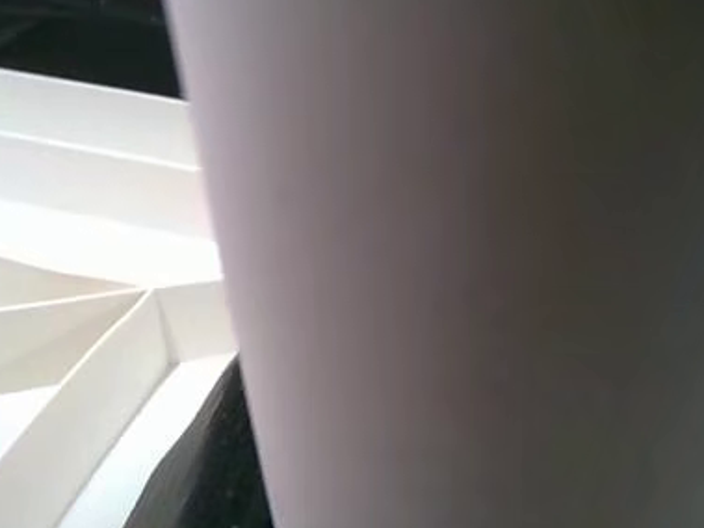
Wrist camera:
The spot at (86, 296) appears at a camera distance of 0.213 meters.
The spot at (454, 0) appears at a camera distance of 0.039 meters.
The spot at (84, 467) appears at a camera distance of 0.194 meters.
